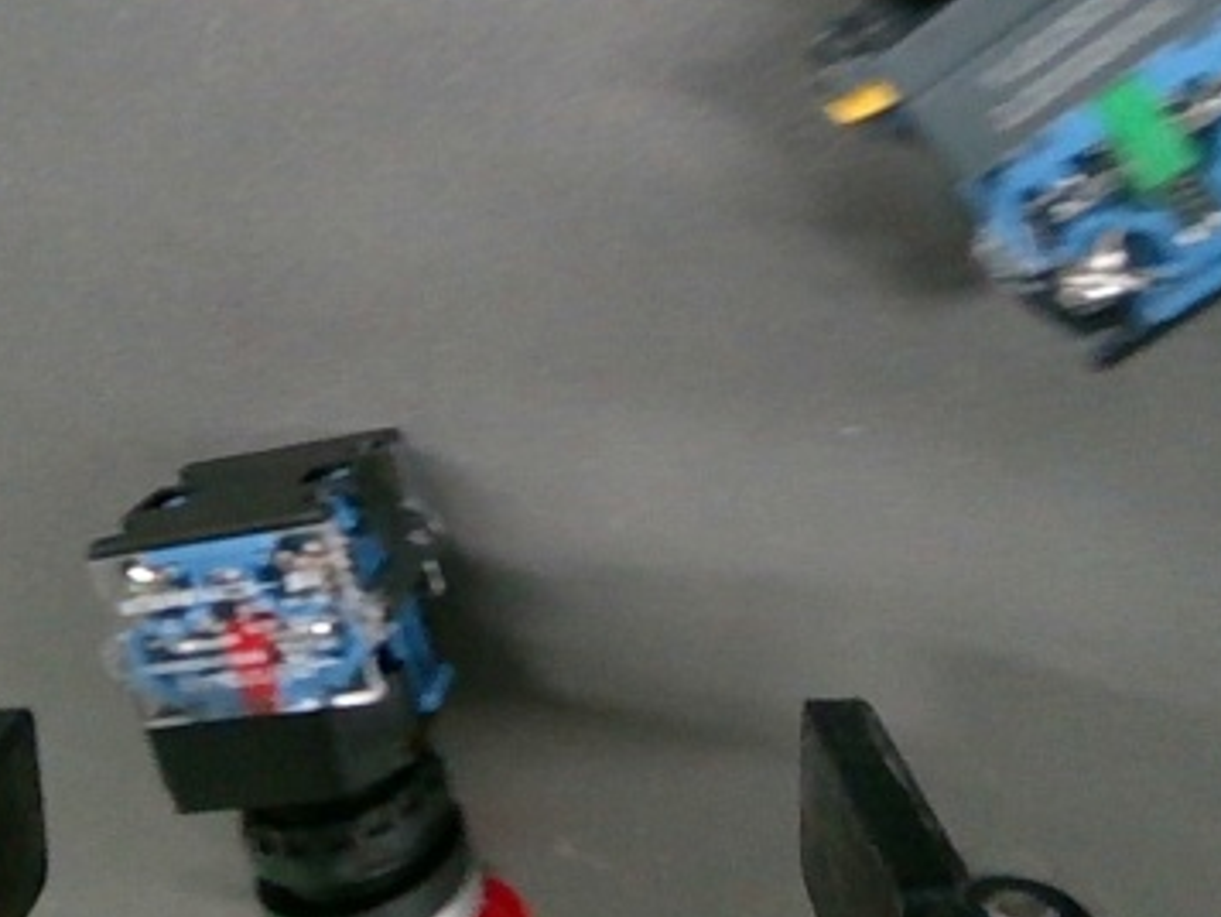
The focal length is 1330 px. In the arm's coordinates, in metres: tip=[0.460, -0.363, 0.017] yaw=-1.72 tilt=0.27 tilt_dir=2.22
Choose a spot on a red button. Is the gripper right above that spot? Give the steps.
Red button: pixel (302, 757)
Spot straight below the gripper: (442, 754)
Offset right in the picture: about -0.014 m
Offset up in the picture: about 0.006 m
Picture right, in the arm's axes = (cos(yaw), sin(yaw)) = (cos(-1.72), sin(-1.72)) = (-0.149, -0.989)
Picture up, in the arm's axes = (-sin(yaw), cos(yaw)) = (0.989, -0.149)
Move = offset right * picture right + offset up * picture up = -0.014 * (-0.149, -0.989) + 0.006 * (0.989, -0.149) = (0.008, 0.013) m
Goal = tip + move = (0.460, -0.363) + (0.008, 0.013) = (0.468, -0.350) m
Distance to move = sqrt(0.008^2 + 0.013^2) = 0.015 m
Lined up (within 0.02 m)? 0.015 < 0.02, so yes
